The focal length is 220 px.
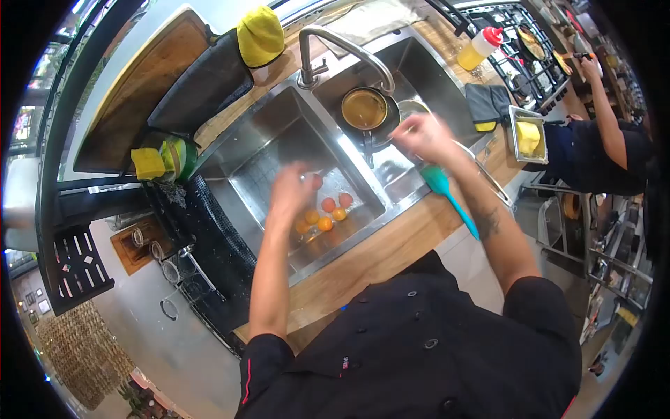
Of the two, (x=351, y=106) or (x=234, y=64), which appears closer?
(x=234, y=64)

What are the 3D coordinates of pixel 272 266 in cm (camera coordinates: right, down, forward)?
(-12.0, 10.7, 40.6)

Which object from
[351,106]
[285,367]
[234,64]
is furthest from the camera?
[351,106]

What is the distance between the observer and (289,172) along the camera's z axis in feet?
1.57

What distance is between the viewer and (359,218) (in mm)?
714

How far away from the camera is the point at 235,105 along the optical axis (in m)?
0.48

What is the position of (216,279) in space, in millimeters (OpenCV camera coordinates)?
(-357, 204, 563)

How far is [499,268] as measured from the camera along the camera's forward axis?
29.7cm

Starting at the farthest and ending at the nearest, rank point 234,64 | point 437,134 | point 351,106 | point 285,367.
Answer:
point 351,106 > point 234,64 > point 437,134 > point 285,367

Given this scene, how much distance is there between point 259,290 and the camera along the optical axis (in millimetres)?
398

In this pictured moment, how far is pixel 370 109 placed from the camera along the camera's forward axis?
631 millimetres

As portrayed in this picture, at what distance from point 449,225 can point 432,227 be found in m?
0.05

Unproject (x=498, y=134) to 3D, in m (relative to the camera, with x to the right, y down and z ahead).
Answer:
(0.482, -0.228, 0.456)

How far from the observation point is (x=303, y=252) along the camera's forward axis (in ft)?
2.74

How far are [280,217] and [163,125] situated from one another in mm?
403

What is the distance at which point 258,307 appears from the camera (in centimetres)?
38.5

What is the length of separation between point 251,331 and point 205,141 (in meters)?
0.50

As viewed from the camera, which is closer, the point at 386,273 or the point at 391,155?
the point at 386,273

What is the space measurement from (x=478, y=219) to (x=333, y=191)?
0.47 metres

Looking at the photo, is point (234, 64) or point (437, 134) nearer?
point (437, 134)

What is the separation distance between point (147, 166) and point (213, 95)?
0.814 feet

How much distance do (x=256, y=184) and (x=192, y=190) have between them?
0.803ft

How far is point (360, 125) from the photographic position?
2.106 ft
